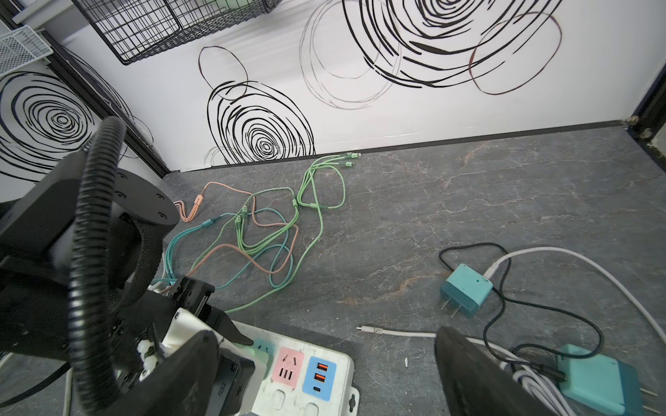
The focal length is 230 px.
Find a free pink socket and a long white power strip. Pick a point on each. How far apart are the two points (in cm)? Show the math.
Free pink socket: at (290, 358), depth ≈ 28.5 cm
Long white power strip: at (306, 384), depth ≈ 26.3 cm
Offset across the image ≈ 2.6 cm
Depth offset = 28.5 − 26.3 = 2.2 cm
Total distance = √(offset across the image² + depth offset²) = √(2.6² + 2.2²) = 3.4 cm
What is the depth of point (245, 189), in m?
0.594
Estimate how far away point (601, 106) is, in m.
0.405
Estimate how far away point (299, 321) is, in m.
0.340
